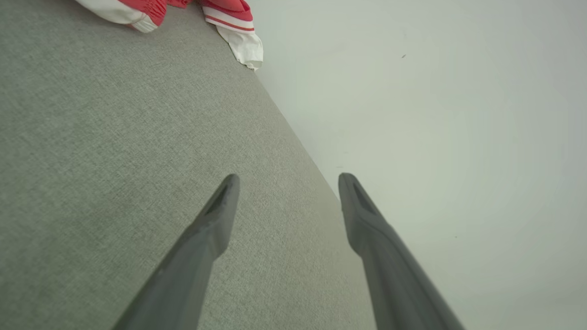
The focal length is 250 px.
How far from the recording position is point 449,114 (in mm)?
583

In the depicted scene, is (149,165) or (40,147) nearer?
(40,147)

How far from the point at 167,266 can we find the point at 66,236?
0.10m

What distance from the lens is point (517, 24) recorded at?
0.48 m

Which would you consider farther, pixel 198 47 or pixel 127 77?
pixel 198 47

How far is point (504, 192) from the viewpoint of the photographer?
0.66 meters

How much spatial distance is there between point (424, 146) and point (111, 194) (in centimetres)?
65.9

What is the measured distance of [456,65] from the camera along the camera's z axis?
1.753 ft

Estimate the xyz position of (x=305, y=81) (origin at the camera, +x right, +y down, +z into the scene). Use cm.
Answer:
(2.9, -19.7, 58.2)

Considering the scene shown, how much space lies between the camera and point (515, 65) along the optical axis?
515 millimetres

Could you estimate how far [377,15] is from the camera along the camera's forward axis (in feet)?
1.66

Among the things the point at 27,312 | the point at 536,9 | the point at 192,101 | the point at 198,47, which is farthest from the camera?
the point at 536,9

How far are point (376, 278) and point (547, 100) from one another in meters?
0.73

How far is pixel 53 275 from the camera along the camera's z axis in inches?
4.24

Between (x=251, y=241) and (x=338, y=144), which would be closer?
(x=251, y=241)

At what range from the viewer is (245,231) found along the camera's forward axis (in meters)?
0.22

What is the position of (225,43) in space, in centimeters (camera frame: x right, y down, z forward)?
(-10.0, -17.9, 36.1)

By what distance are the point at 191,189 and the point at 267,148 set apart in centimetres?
14.1

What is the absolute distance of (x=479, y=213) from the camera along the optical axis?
700 mm

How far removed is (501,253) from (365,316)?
2.240 feet

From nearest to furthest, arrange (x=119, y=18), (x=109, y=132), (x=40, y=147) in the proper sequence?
(x=40, y=147) → (x=109, y=132) → (x=119, y=18)

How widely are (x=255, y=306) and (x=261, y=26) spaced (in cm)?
54.1

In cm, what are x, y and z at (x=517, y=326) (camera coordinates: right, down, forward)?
(90.1, 64.8, 92.1)
